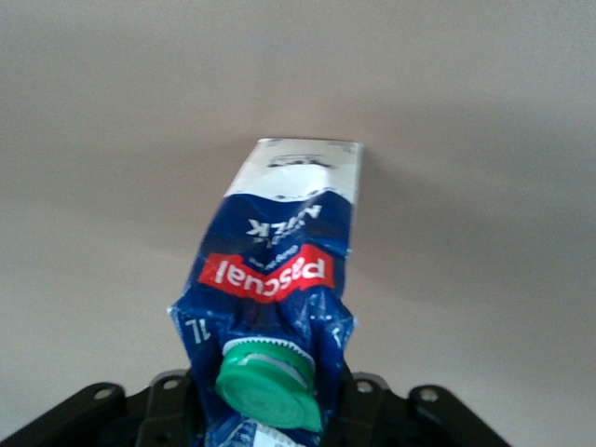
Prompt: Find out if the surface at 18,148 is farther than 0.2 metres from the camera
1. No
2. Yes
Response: 2.

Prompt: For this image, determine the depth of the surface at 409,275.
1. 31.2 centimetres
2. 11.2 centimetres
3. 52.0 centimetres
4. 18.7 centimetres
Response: 1.

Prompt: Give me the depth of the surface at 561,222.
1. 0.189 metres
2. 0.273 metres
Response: 2.

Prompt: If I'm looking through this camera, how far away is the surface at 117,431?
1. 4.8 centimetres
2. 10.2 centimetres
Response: 2.

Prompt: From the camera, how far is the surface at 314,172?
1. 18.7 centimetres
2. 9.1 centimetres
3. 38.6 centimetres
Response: 1.

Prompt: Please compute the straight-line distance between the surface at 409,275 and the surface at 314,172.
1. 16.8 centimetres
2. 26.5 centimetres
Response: 1.

